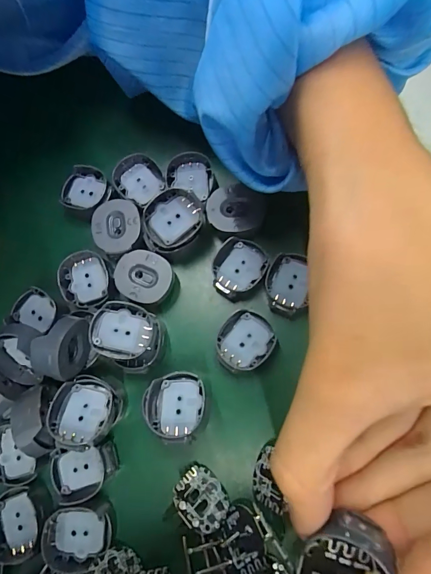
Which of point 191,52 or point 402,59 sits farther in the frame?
point 191,52

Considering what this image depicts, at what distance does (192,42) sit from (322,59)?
0.076 metres

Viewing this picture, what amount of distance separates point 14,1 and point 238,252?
0.137 metres

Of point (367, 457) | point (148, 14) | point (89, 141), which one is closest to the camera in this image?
point (367, 457)

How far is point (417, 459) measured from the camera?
4.13 inches

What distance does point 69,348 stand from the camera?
154mm

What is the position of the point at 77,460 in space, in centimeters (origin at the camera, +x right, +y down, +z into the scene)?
(-6.2, 7.9, 16.0)

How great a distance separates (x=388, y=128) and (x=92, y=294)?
144 millimetres

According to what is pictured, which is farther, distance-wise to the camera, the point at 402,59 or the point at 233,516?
the point at 233,516

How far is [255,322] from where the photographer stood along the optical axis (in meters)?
0.167

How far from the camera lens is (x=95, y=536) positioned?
154 mm

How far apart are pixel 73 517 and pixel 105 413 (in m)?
0.048

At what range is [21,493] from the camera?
16.1cm

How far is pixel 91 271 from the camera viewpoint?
0.180m

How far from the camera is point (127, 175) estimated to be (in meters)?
0.190

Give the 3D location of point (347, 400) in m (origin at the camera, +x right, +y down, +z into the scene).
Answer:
(0.033, 0.028, 0.087)

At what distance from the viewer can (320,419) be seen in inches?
3.57

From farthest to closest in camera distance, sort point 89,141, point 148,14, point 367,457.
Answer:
point 89,141, point 148,14, point 367,457

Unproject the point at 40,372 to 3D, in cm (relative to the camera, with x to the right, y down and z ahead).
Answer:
(-7.4, 3.6, 15.0)

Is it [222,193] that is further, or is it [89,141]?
[89,141]

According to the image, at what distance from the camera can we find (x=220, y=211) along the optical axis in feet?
0.566

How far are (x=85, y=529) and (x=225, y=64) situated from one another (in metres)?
0.187

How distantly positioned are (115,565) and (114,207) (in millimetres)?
159
